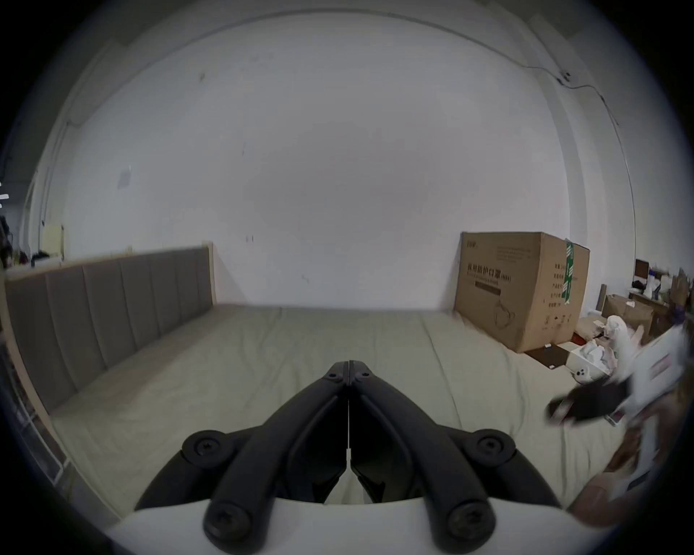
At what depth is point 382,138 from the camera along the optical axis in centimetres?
100.4

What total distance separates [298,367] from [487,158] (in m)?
1.607

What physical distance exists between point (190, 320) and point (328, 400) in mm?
1074

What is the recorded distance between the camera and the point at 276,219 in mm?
1064

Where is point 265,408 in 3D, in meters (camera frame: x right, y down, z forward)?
(-0.189, 0.299, 0.389)

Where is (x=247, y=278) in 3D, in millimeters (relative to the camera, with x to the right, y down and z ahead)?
(-583, 2, 1111)

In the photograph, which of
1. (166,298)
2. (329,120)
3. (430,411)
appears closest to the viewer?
(430,411)

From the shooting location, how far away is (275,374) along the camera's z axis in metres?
0.522

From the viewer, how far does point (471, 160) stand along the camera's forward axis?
1.032m

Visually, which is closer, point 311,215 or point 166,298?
point 166,298

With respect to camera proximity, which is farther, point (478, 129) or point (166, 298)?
point (478, 129)

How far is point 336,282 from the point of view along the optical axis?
44.85 inches

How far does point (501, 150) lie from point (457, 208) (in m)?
0.667

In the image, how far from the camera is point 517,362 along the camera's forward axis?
545mm

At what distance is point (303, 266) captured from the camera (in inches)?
43.96

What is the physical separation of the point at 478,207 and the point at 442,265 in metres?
0.458

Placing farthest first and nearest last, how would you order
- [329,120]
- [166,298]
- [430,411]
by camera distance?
[329,120] → [166,298] → [430,411]

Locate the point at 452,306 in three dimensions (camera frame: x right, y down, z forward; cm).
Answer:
(66.6, 18.2, 119.6)

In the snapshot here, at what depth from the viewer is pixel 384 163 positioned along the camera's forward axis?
1.034 m

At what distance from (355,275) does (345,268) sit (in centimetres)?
7.0

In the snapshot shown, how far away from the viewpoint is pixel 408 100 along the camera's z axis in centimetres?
95.3

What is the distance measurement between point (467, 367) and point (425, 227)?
801 millimetres

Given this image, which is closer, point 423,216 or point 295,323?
point 295,323
